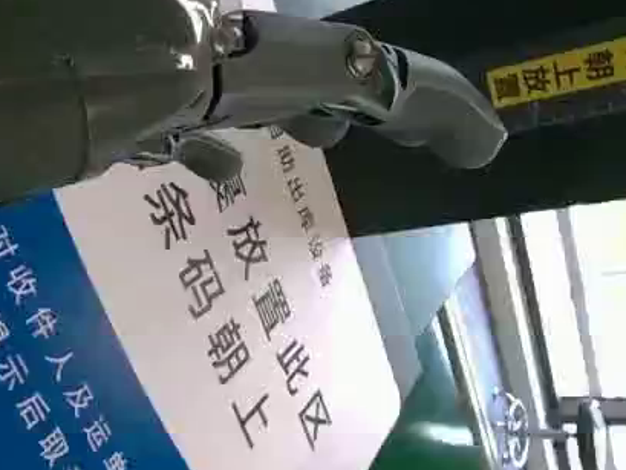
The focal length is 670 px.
sign visible ... 1
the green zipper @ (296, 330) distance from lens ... No green zipper in view
the spot at (349, 210) camera range ... 45 centimeters
